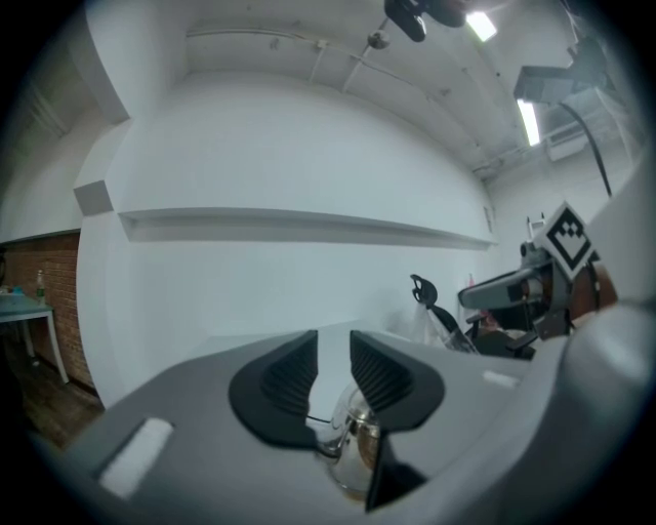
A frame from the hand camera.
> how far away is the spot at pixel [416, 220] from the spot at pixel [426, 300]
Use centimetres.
About 73.0 cm
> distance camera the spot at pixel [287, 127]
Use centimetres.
About 88.2 cm
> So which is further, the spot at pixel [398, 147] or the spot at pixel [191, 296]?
The spot at pixel [398, 147]
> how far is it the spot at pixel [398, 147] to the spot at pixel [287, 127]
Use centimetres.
About 109.8 cm
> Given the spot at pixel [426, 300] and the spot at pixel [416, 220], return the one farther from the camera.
The spot at pixel [416, 220]
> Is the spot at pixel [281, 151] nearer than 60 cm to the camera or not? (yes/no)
No
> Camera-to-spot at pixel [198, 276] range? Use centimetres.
About 74.5 cm
